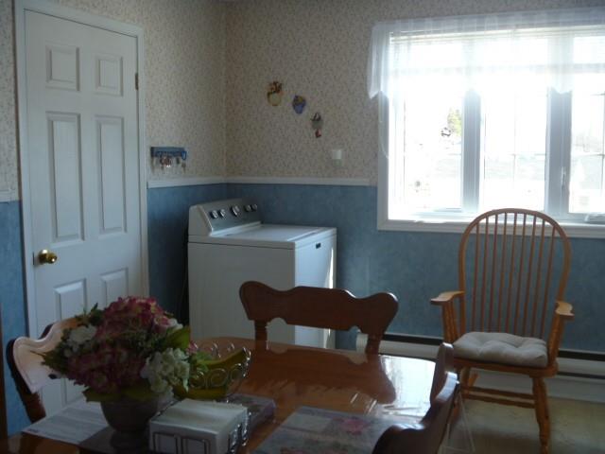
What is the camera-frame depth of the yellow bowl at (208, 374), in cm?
158.5
